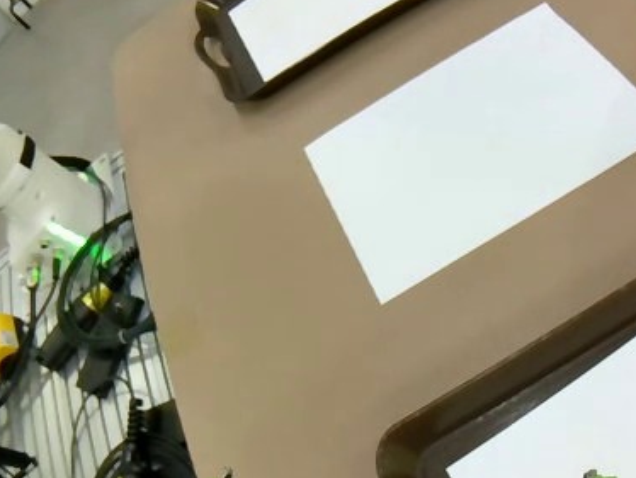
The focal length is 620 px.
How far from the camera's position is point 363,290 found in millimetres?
523

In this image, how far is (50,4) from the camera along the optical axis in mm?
3804

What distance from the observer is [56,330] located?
873 mm

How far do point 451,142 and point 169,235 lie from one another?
1.062ft

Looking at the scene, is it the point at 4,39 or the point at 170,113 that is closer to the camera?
the point at 170,113

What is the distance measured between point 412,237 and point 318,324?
11.0cm

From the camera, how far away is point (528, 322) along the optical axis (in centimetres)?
44.1

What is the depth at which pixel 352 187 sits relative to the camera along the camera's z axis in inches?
22.93

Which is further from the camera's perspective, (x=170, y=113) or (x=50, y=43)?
(x=50, y=43)

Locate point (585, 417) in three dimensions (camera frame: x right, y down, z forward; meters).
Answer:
(0.184, 0.122, 0.382)

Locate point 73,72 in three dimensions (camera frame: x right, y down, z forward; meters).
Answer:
(-1.306, -0.895, 3.015)

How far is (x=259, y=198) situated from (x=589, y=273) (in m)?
0.340

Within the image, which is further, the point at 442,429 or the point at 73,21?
the point at 73,21

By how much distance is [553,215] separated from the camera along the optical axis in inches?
18.62

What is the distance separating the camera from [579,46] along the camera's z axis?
1.777 feet

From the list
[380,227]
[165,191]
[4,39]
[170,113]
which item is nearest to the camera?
[380,227]

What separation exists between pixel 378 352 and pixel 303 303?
0.299 feet

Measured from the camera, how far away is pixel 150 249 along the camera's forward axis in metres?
0.680

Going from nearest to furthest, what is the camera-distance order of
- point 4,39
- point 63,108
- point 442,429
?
point 442,429 → point 63,108 → point 4,39

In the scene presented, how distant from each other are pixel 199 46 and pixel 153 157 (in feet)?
0.513

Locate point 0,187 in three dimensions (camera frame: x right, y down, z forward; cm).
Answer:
(-47.2, -8.5, 82.8)

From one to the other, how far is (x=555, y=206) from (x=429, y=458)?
0.226m

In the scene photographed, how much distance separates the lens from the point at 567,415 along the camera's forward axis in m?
0.389
